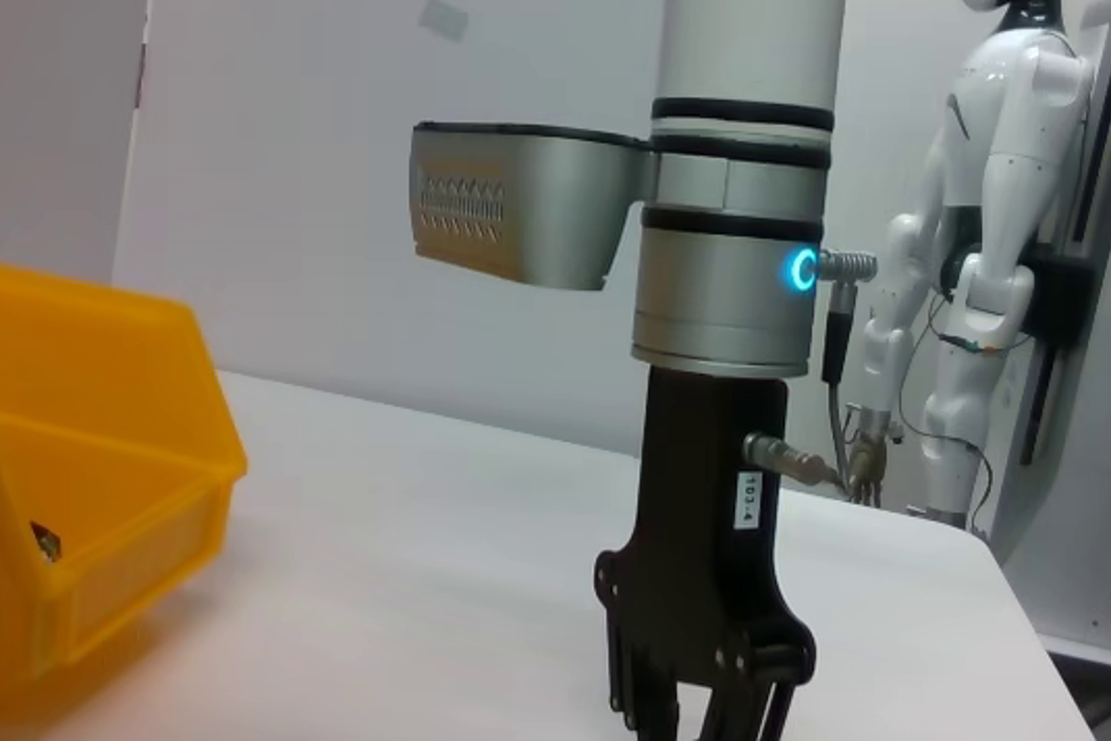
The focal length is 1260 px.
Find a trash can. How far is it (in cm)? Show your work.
Position in the image: (98, 432)
Edge pixels: (74, 281), (74, 698)
Apparent size = 698 − 281 = 417 px
True size ≈ 16.1 cm
Distance = focal length × true size ÷ apparent size = 1260 × 16.1 ÷ 417 = 48.6 cm
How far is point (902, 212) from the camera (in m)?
2.350
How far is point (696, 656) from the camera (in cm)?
40.6
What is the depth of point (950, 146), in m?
2.081
